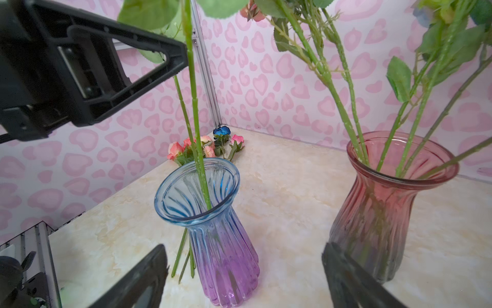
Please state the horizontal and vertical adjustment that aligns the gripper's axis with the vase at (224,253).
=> 1.1 inches to the left; 4.8 inches down.
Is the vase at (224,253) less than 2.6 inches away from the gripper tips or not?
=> Nope.
